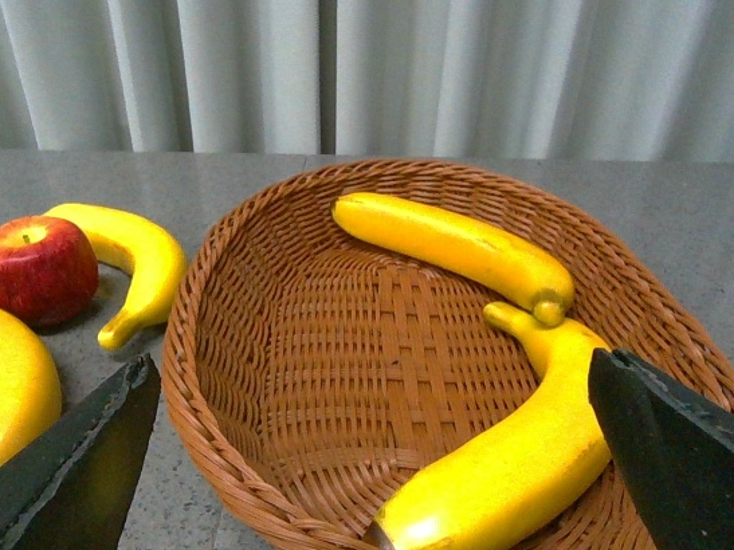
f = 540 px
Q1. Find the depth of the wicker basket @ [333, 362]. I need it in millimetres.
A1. 317 millimetres

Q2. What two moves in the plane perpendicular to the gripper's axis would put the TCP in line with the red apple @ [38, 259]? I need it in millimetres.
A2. 183 millimetres left / 106 millimetres down

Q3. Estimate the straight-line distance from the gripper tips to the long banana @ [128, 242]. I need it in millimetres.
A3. 327 millimetres

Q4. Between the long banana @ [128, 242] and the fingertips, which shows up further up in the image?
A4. the long banana @ [128, 242]

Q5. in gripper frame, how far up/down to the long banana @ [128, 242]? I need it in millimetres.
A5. 125 millimetres down

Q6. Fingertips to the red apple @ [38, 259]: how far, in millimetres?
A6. 298 millimetres

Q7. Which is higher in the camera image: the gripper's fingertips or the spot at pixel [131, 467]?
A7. the gripper's fingertips

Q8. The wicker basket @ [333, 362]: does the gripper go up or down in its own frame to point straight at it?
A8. down

